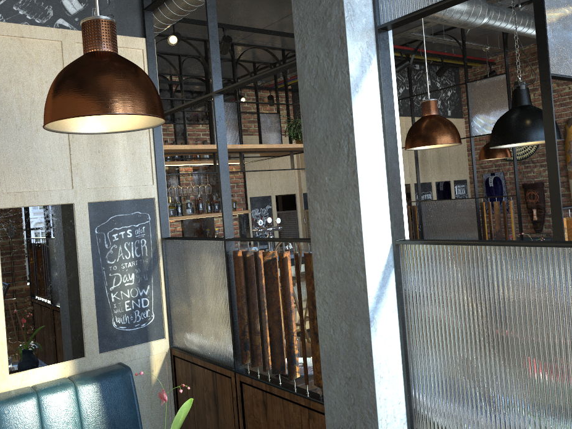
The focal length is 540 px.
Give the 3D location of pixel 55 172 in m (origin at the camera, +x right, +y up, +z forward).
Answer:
(-1.13, 0.21, 2.56)

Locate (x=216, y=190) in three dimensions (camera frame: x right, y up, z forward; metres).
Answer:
(-0.94, 0.33, 7.36)

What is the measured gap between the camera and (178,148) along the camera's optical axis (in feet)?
16.6

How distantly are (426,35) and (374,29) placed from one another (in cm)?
458

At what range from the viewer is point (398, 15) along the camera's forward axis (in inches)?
65.2

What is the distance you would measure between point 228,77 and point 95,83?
20.3ft

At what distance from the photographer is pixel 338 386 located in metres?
1.78

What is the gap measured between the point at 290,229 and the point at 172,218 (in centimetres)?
211

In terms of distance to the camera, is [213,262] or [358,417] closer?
[358,417]

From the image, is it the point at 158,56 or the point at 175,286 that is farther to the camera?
the point at 158,56

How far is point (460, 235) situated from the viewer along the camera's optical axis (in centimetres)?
636

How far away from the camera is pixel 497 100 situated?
5895 millimetres

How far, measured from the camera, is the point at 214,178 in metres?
7.34

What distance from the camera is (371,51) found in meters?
1.70

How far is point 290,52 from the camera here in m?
6.36

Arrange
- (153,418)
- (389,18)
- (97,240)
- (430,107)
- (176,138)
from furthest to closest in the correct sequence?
(176,138) → (430,107) → (153,418) → (97,240) → (389,18)

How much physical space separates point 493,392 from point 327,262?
58 centimetres

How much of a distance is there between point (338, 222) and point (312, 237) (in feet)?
0.43

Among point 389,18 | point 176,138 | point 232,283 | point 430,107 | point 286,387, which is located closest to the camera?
point 389,18

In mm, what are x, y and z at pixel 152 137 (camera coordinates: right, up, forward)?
(-728, 418, 2902)

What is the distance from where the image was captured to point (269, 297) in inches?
88.3

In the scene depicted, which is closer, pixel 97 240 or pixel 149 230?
pixel 97 240

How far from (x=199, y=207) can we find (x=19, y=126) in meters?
4.60
